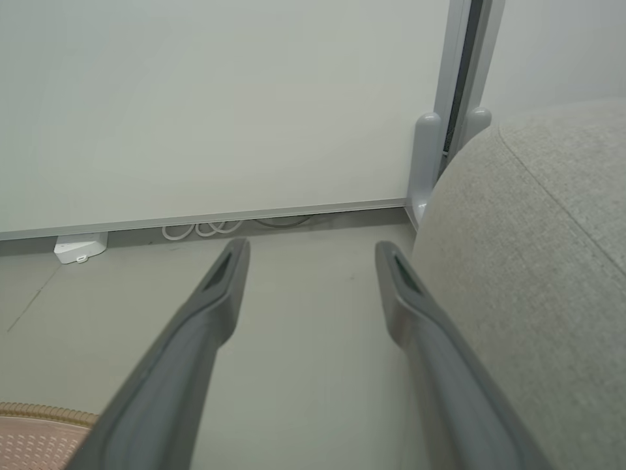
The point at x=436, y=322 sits 72 millimeters from the camera.
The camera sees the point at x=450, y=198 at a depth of 267 millimeters.
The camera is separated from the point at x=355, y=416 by 402 millimeters.
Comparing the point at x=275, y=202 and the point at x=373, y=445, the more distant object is the point at x=275, y=202.
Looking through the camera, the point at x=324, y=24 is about 415 millimeters away.
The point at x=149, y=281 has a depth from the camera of 604 millimeters.
